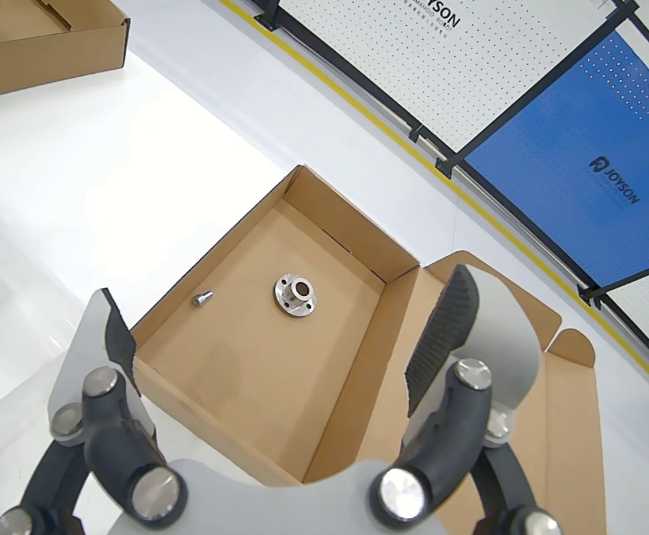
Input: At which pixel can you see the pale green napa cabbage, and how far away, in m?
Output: I don't see any pale green napa cabbage in this image.
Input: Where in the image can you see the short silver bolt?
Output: (203, 299)
